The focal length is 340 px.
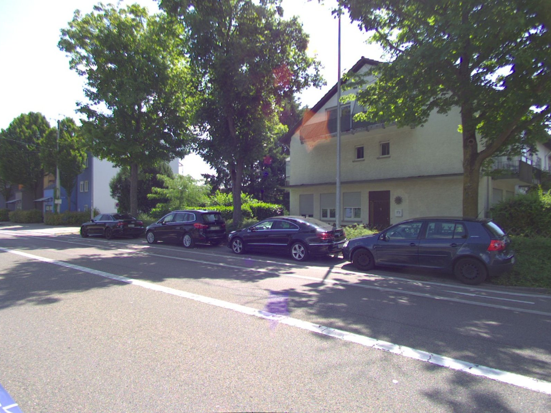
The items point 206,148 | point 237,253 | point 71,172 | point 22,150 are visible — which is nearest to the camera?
point 237,253

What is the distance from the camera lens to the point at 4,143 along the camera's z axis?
38799 millimetres

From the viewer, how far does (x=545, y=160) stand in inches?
1056

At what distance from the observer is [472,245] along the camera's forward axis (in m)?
8.07

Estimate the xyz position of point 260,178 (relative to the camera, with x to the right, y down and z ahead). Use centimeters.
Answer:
(-164, -290, 3702)

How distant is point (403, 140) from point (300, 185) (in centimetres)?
668

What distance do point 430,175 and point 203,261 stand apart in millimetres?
11782

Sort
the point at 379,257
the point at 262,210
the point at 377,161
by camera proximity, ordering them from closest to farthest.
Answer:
1. the point at 379,257
2. the point at 377,161
3. the point at 262,210

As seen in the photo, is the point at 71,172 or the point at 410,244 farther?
the point at 71,172

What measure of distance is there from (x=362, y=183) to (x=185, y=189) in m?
13.5

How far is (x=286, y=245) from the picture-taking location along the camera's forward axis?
448 inches

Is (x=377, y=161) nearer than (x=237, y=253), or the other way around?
(x=237, y=253)

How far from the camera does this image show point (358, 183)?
1998 centimetres

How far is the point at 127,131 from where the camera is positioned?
71.7ft

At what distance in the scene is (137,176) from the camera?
23.8 meters

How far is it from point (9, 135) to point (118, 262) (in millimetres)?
42236

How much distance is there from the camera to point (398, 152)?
19094 mm

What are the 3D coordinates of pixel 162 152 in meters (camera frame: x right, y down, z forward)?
(-7.72, -3.53, 22.88)

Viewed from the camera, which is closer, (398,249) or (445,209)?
(398,249)

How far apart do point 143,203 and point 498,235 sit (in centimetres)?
2618

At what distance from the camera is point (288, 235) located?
36.5 ft

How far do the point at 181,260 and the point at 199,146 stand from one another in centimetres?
671

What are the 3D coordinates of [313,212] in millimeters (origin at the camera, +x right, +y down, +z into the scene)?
(2530, 383, 23171)
